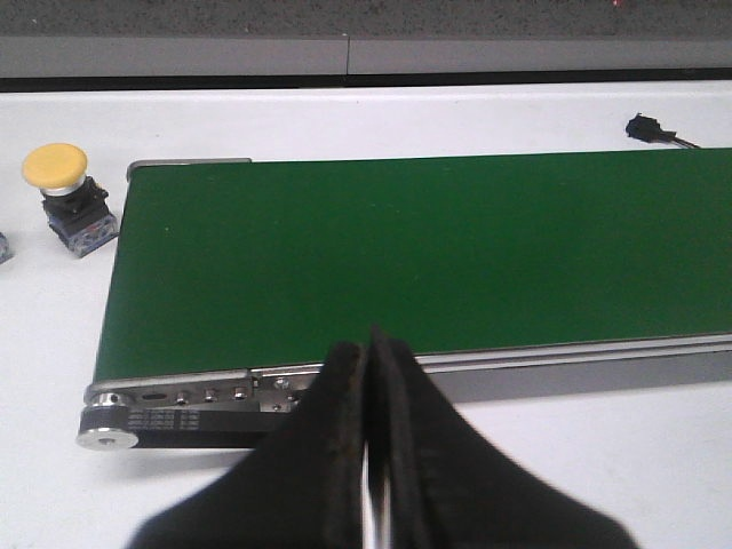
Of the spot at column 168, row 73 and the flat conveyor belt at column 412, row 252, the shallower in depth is the flat conveyor belt at column 412, row 252.
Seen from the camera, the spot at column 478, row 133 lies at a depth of 514 millimetres.
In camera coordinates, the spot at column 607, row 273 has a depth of 340 millimetres.
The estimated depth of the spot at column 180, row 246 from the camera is 331 millimetres.
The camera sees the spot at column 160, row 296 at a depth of 309 millimetres.
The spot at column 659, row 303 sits 330 millimetres from the camera.
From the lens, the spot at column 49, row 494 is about 308 millimetres away.
